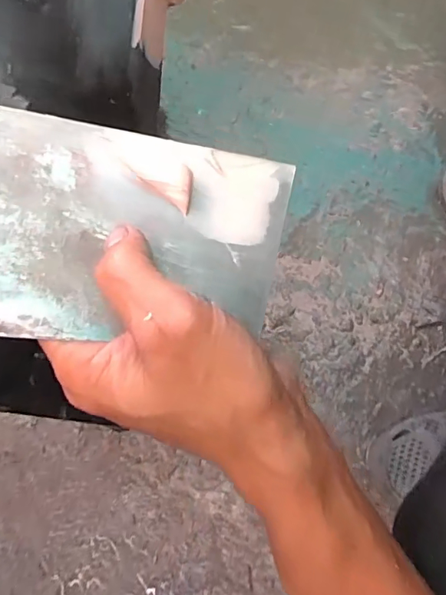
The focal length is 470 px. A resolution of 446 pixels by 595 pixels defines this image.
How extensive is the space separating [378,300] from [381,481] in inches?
8.72

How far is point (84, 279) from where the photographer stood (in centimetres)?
20.2

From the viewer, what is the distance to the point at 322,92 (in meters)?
0.688

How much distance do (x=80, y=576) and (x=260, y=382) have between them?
58.4 centimetres

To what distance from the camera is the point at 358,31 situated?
2.261 feet

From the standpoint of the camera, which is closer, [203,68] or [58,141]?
[58,141]

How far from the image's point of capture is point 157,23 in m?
0.330

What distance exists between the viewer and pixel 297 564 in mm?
191

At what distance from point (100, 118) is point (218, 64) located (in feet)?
1.662

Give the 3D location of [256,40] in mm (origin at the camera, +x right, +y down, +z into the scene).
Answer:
(55, -414, 706)

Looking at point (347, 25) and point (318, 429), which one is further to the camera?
point (347, 25)

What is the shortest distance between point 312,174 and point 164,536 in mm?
515

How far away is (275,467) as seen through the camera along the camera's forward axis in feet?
0.602

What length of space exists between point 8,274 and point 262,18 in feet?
2.263

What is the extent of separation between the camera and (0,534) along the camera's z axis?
26.07 inches

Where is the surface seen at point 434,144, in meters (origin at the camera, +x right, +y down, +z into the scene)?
(0.321, -0.232, 0.660)

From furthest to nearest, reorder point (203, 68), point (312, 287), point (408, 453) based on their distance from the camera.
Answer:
point (203, 68), point (312, 287), point (408, 453)

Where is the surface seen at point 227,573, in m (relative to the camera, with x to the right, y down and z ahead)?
(0.011, 0.335, 0.646)

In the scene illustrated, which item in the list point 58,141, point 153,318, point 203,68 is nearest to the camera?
point 153,318

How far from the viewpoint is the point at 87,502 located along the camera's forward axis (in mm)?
655

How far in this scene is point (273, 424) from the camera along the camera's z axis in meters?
0.182

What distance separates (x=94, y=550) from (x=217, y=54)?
0.715 metres
